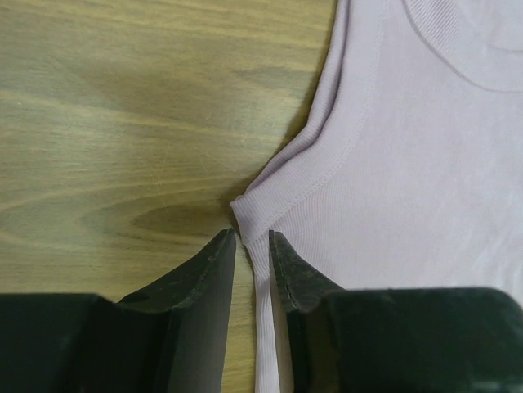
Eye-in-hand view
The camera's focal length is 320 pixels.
What distance lies between the neckline at pixel (493, 67) and the tips of the gripper? Answer in m.

0.189 metres

Tell me the distance from the viewpoint to the pink cloth at pixel (396, 190). Answer in m.

0.202 metres

The pink cloth at pixel (396, 190) - right of the hand or not?

yes

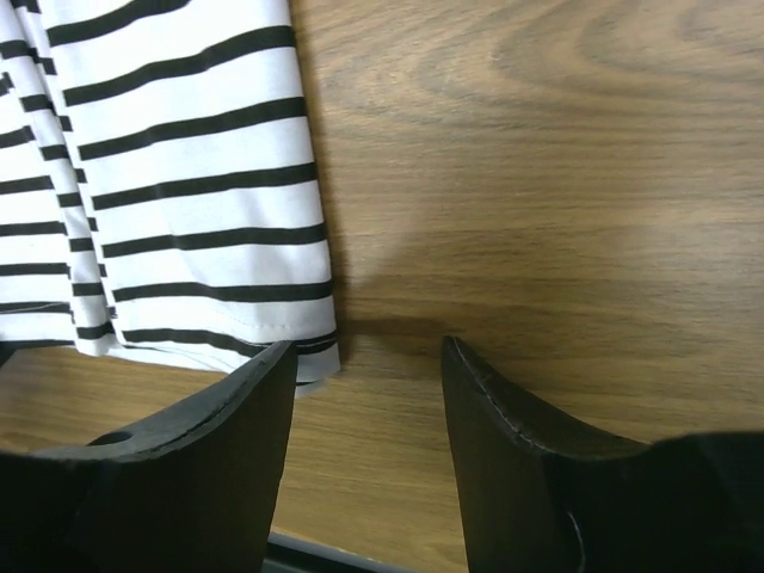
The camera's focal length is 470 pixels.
What distance lies between the cloth at pixel (162, 232) and the tips of the gripper? Answer in m.

0.091 metres

Tell me the distance from the viewpoint to the black strip at pixel (277, 36). Answer in m.

0.133 metres

The black strip at pixel (277, 36) - right of the hand or not?

no

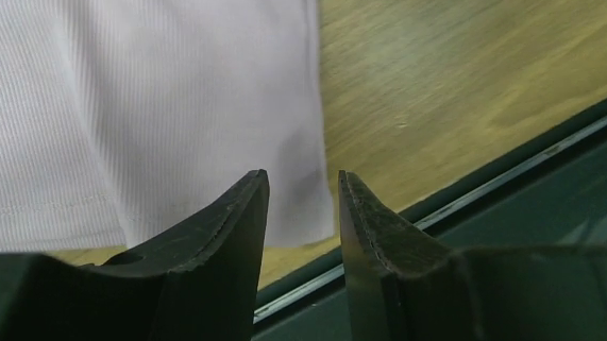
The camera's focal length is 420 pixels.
What distance lies between the cloth at pixel (147, 21) and the tips of the gripper? Answer in m.

0.084 metres

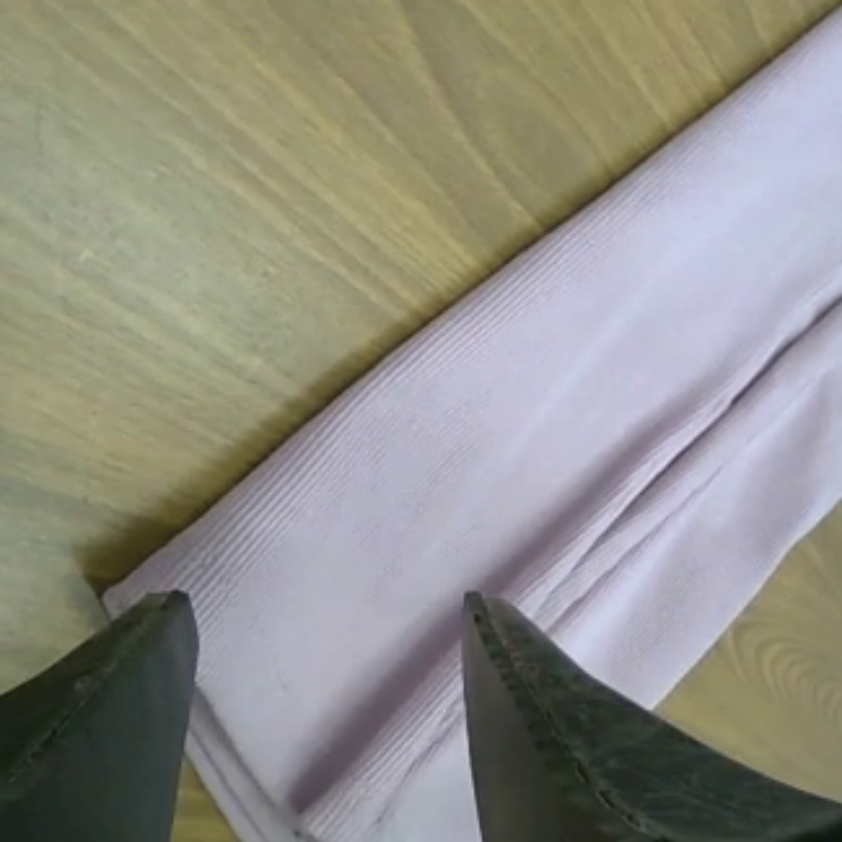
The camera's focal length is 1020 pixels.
What distance lies between the pink cloth at pixel (615, 433) and the tips of the gripper? Answer in m.

0.169 metres

